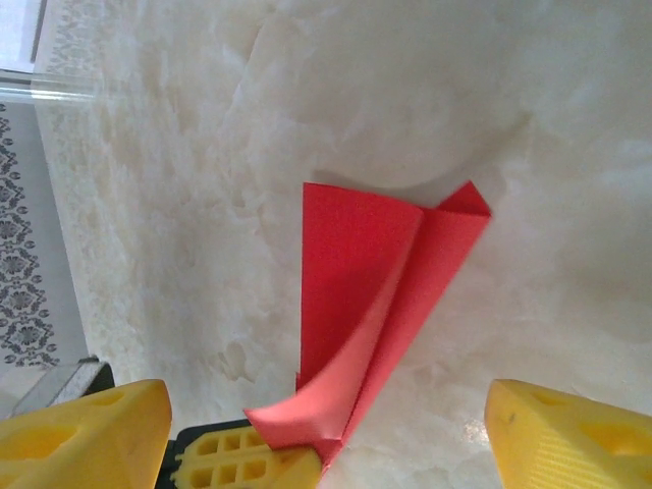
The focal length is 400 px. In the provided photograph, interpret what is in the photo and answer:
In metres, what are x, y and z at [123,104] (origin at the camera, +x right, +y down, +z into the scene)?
(-0.176, -0.126, 0.345)

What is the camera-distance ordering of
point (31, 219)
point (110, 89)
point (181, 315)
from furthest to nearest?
1. point (31, 219)
2. point (110, 89)
3. point (181, 315)

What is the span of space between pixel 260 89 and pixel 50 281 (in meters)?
0.666

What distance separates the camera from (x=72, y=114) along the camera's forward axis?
48.1 cm

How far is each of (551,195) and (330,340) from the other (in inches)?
4.53

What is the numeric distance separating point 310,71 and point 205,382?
24.3 cm

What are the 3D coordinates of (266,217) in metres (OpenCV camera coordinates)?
(-0.032, -0.017, 0.212)

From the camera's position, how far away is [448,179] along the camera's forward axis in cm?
13.1

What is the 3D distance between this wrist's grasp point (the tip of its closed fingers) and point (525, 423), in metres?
0.041

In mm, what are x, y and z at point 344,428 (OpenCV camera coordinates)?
(9, 83, 184)

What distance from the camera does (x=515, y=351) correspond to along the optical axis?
12.4 cm

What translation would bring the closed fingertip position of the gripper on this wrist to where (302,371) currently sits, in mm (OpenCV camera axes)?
(-13, 29, 117)

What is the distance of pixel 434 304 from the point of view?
0.468ft

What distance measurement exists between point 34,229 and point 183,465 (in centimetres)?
66.8

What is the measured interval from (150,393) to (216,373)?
0.220 meters

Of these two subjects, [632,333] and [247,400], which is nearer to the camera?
[632,333]

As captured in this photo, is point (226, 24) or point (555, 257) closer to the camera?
point (555, 257)

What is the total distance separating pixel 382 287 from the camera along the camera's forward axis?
0.159 meters

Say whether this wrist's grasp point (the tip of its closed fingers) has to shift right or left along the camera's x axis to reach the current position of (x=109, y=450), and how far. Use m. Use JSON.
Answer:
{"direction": "left", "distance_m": 0.038}

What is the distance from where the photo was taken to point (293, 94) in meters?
0.180

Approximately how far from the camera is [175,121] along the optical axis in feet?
0.900

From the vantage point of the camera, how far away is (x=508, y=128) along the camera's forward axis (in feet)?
0.377

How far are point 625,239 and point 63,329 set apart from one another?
79.6 centimetres

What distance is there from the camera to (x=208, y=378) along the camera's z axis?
0.304m

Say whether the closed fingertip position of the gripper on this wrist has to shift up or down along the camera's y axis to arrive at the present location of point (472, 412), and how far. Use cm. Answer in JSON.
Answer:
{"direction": "down", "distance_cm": 2.2}

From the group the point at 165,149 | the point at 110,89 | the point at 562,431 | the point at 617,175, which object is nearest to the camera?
the point at 562,431

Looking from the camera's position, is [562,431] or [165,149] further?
[165,149]
